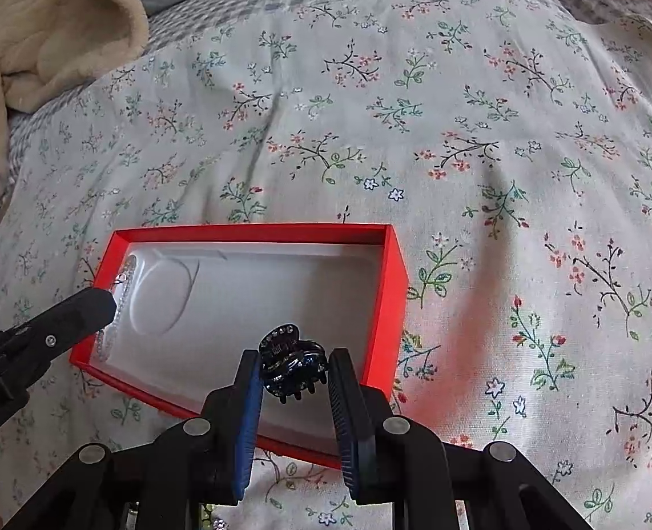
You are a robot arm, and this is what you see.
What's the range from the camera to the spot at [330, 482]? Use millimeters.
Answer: 147 millimeters
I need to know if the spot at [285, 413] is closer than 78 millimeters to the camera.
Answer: no
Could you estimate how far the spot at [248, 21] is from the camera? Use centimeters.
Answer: 32.0 centimeters
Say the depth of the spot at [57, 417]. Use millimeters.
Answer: 211 millimeters
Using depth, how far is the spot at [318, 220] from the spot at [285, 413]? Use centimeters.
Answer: 12.5 centimeters
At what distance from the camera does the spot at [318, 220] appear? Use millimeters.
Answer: 218 millimeters
